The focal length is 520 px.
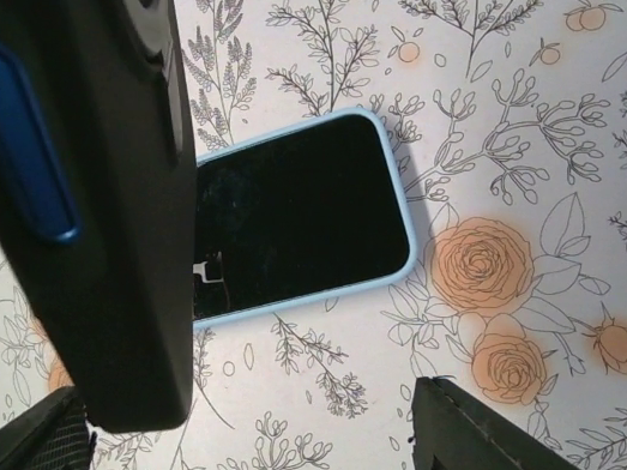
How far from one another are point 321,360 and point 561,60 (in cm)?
15.6

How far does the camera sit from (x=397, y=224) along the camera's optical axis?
0.212 m

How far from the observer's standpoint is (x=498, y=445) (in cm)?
7.1

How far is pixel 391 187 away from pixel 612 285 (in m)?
0.088

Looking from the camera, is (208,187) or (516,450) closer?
(516,450)

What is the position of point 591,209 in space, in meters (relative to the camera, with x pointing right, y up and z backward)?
(0.105, 0.010, -0.210)

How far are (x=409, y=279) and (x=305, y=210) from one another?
0.052 m

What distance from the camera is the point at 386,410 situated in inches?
8.56

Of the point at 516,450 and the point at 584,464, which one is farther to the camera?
the point at 584,464

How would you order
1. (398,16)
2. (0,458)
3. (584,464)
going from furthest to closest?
(398,16)
(584,464)
(0,458)

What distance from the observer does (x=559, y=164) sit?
0.703 feet

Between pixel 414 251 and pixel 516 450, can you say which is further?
pixel 414 251

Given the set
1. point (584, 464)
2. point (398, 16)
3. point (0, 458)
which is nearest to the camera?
point (0, 458)

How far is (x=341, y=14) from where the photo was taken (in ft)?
0.781

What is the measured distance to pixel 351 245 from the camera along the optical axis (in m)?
0.215

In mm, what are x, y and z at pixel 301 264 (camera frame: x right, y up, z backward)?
(-6, -12, -219)

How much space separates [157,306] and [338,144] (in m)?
0.173

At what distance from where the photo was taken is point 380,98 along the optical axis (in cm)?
23.1

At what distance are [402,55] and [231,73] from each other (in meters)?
0.079

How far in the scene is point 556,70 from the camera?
218 mm

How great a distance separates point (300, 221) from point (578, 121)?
11.5cm

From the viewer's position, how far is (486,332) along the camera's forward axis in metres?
0.213

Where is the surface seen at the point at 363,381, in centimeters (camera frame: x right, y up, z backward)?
(2.0, -6.1, -22.0)
